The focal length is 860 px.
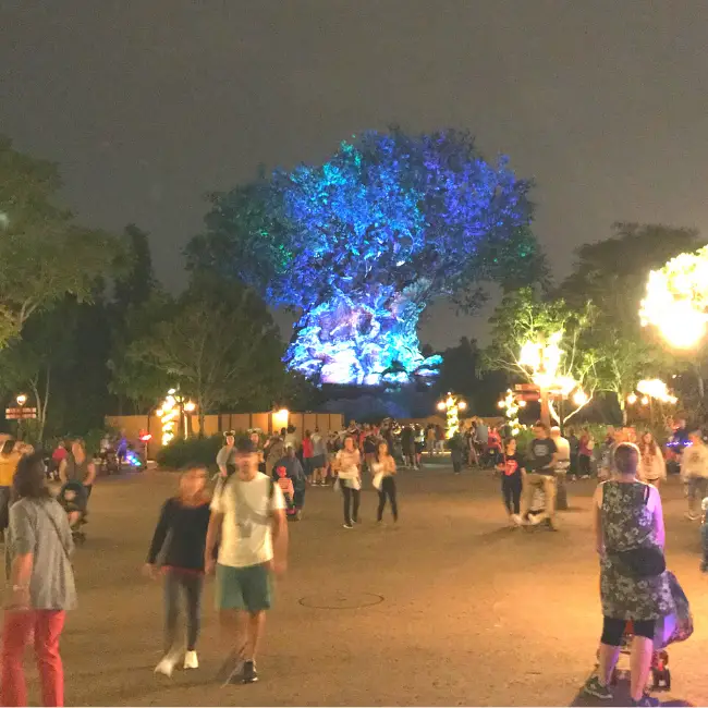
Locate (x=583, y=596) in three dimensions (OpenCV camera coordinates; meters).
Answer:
(2.28, 2.41, 8.52)

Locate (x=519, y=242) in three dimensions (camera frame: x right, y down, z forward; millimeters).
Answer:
(9715, -6573, 50406)

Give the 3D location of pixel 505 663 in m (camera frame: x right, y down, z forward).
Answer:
(1.11, 2.27, 6.27)

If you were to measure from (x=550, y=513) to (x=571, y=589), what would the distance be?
14.7 feet

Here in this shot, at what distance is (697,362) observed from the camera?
36312 mm

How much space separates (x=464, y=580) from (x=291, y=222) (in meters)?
40.0

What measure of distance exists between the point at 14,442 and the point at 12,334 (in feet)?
48.4

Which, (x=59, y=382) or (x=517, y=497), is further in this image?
(x=59, y=382)

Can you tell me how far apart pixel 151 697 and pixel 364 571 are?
479 centimetres

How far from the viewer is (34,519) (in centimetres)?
488

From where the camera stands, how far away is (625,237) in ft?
178

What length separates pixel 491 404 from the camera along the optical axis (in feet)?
198

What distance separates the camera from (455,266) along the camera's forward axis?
49.2 metres

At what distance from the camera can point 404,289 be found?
160ft

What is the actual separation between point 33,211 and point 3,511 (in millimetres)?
21118

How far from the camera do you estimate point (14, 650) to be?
4.80 metres

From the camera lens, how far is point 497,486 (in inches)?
874

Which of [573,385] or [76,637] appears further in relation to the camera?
[573,385]

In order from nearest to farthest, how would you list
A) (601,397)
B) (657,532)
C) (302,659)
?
(657,532) < (302,659) < (601,397)

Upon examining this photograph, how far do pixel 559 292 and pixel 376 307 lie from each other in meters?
11.9

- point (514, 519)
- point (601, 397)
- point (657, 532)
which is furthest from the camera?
point (601, 397)

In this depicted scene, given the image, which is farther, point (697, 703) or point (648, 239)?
point (648, 239)

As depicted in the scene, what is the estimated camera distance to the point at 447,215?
47.3 meters
